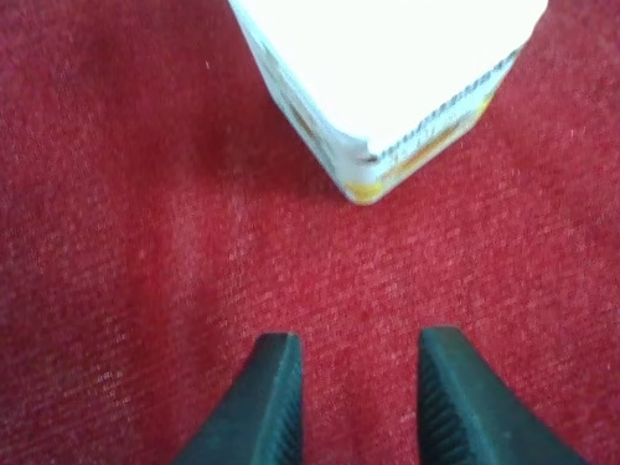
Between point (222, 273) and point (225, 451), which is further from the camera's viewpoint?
point (222, 273)

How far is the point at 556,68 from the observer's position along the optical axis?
0.193m

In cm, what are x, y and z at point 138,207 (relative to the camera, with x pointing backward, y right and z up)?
(-19.6, -4.4, 0.6)

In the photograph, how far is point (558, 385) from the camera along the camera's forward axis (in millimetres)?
185

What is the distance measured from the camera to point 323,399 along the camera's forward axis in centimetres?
18.8

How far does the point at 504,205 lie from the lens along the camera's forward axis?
191 millimetres

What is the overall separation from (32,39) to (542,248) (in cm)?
14.3

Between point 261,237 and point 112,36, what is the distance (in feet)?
0.218

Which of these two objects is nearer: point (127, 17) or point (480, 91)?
point (480, 91)

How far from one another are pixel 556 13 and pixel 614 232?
59mm

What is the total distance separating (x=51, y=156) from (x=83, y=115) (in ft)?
0.044

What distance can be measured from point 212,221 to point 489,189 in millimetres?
71

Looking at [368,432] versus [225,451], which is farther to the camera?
[368,432]

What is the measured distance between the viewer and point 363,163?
0.444ft

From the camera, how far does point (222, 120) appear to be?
19.7 cm

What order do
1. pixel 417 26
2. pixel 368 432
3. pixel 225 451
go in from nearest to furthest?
pixel 225 451
pixel 417 26
pixel 368 432

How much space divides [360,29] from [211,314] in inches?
3.81

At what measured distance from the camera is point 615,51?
0.193 m

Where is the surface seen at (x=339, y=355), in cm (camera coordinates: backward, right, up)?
(-18.9, 0.7, -3.1)

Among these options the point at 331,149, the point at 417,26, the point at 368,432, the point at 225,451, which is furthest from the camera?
the point at 368,432

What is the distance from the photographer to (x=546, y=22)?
19.5 cm

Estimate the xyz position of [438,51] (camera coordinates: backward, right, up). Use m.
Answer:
(-0.118, 0.020, 0.028)

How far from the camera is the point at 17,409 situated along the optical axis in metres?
0.193
